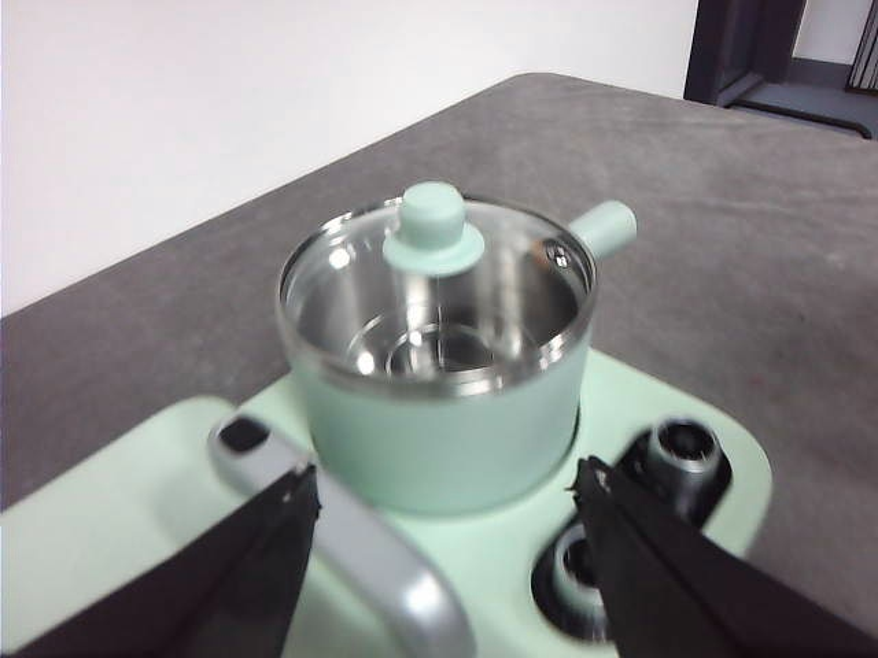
What is the remaining forward travel for the fingers to reach the steamer at (441, 425)?
Options: 13 centimeters | 6 centimeters | 28 centimeters | 3 centimeters
Answer:
13 centimeters
